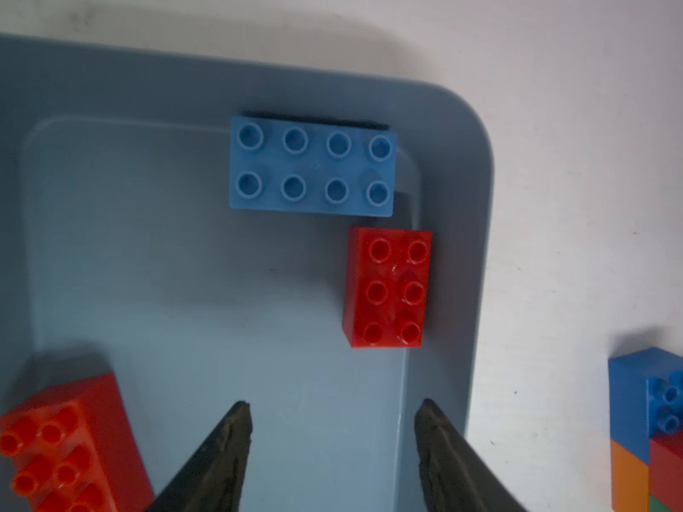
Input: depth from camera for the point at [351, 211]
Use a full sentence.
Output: The range from the camera to the point at [351, 211] is 114mm.
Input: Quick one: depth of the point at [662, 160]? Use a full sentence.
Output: Measured from the camera, the point at [662, 160] is 156mm away.
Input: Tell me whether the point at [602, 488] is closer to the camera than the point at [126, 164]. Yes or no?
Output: no
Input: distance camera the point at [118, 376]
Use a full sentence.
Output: Along the camera's viewing axis, the point at [118, 376] is 130mm out.
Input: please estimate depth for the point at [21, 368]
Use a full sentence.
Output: The point at [21, 368] lies at roughly 117mm from the camera.
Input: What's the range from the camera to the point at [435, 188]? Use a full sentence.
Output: The picture puts the point at [435, 188] at a depth of 129mm.
